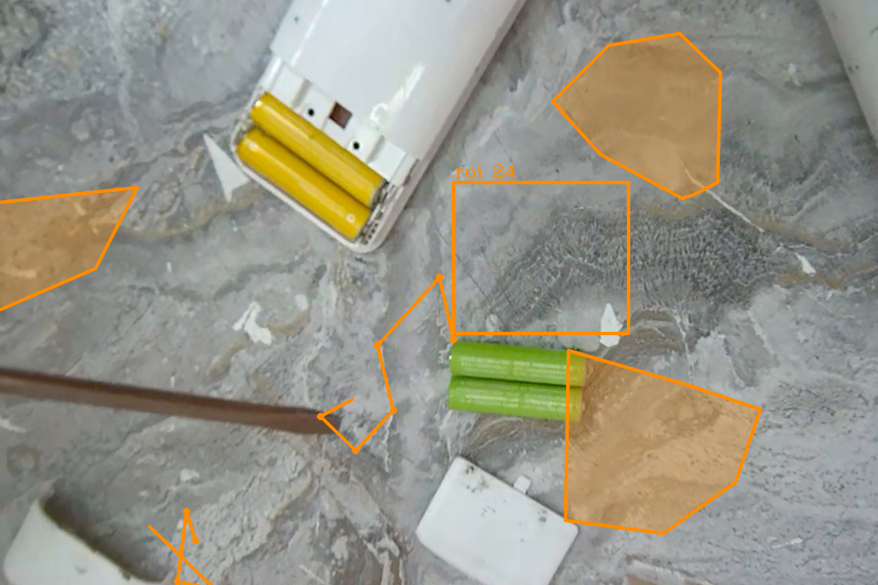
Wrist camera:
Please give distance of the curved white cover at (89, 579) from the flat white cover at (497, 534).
Straight line: 14.8 cm.
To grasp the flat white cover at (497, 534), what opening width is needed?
Probably around 4.8 cm.
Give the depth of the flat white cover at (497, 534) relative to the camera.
Somewhere near 22.0 cm.
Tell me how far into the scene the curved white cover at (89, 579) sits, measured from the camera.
Estimated at 23.1 cm.
